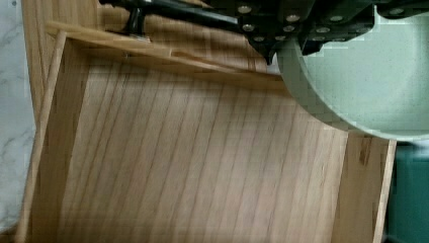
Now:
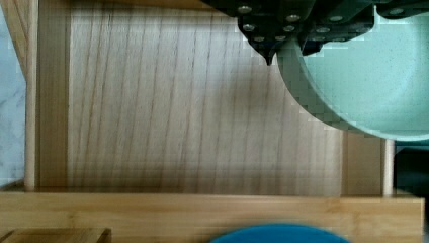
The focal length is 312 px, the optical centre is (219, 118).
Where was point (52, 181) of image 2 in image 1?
[42, 233]
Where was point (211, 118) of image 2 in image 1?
[207, 185]
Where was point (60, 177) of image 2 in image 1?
[51, 226]
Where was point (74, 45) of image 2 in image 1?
[87, 98]
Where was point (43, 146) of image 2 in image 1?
[39, 201]
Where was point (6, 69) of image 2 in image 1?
[19, 109]
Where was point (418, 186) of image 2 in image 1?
out of view
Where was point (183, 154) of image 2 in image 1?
[174, 216]
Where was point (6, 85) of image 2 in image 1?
[17, 124]
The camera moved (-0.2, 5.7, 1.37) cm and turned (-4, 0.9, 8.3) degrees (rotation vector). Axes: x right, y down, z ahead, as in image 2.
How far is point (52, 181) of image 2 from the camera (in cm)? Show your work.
In image 1: (42, 233)
Lens distortion: small
Corrected for the turn = (42, 233) rotated by (4, -0.9, -8.3) degrees = (57, 234)
Disparity in y = 234 − 181 = 53 px
Pixels from centre = 234 − 118 = 116 px
Depth = (focal length × move down − pixels from centre × move ahead) ÷ disparity = (312 × 5.7 − 116 × 1.37) ÷ 53 = (1778.4 − 158.92) ÷ 53 = 1619.48 ÷ 53 = 30.6 cm
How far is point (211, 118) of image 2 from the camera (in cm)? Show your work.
In image 1: (207, 185)
Lens distortion: small
Corrected for the turn = (207, 185) rotated by (4, -0.9, -8.3) degrees = (210, 164)
Disparity in y = 164 − 118 = 46 px
Pixels from centre = 164 − 118 = 46 px
Depth = (focal length × move down − pixels from centre × move ahead) ÷ disparity = (312 × 5.7 − 46 × 1.37) ÷ 46 = (1778.4 − 63.02) ÷ 46 = 1715.38 ÷ 46 = 37.3 cm
